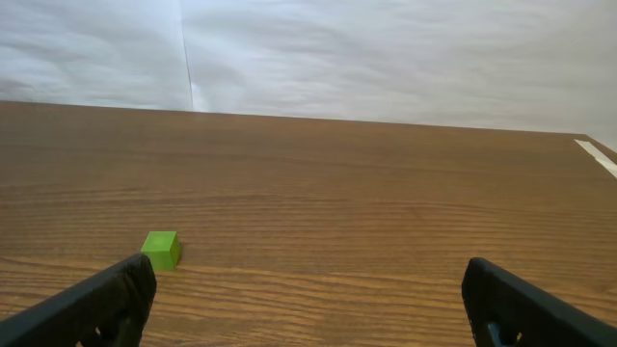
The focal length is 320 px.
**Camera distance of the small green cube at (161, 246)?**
11.5 inches

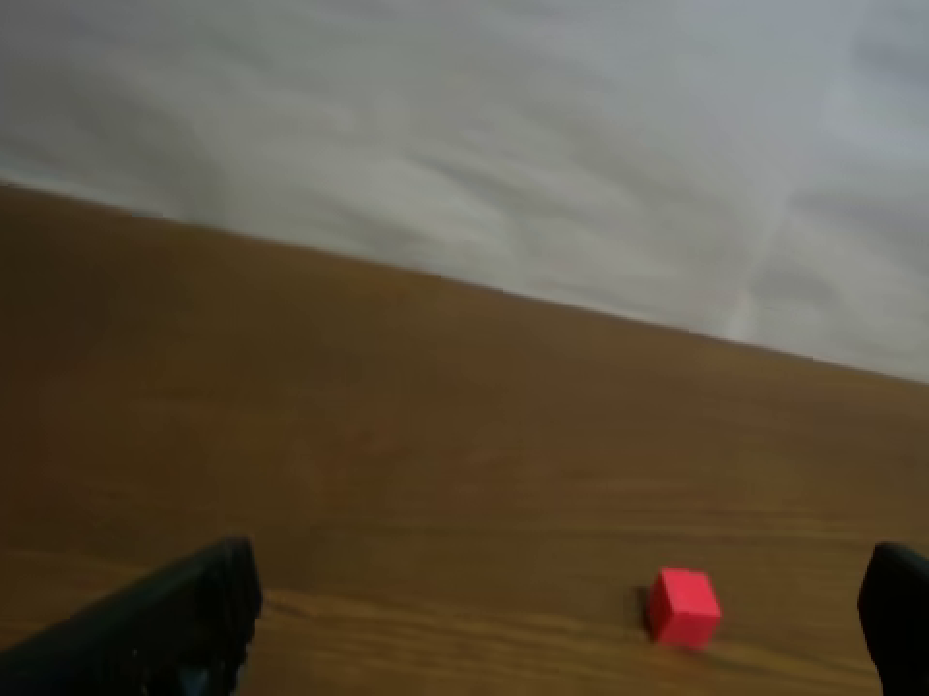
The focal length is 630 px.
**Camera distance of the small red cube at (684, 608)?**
11.9 inches

